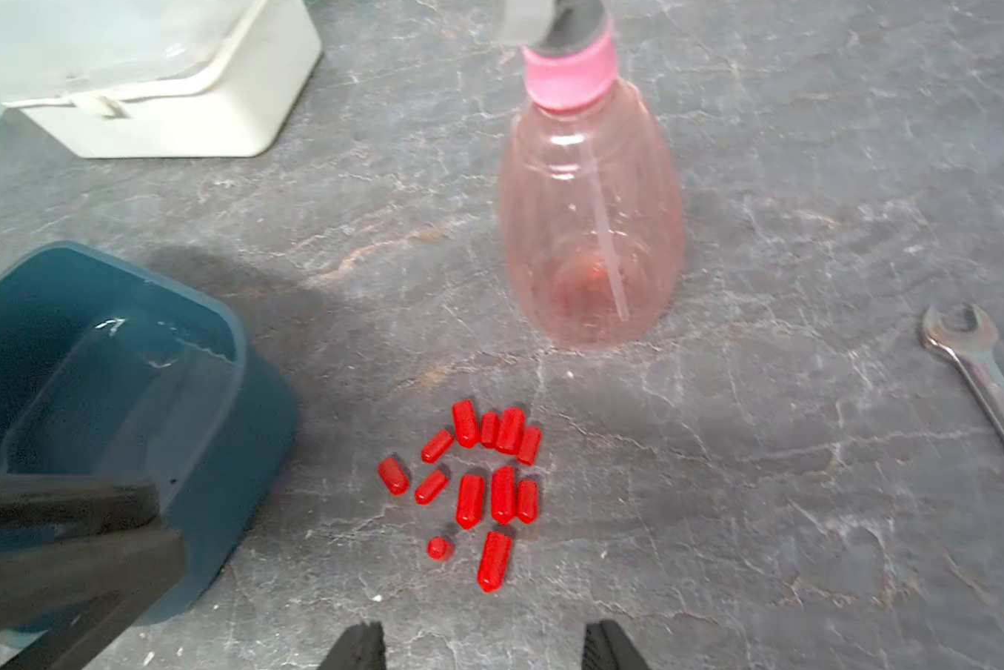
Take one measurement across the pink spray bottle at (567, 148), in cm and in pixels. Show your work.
True size: about 6.4 cm
Edges: (505, 148), (666, 148)
Size in pixels = 666 - 505 = 161 px
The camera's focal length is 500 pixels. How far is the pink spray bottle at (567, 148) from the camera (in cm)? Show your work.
Distance from the camera = focal length * true size / size in pixels = 500 * 6.4 / 161 = 19.9 cm
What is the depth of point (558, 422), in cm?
25.4
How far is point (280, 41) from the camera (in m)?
0.41
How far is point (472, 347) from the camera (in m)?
0.29
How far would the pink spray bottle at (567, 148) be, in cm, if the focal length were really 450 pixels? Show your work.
Distance from the camera = focal length * true size / size in pixels = 450 * 6.4 / 161 = 17.9 cm
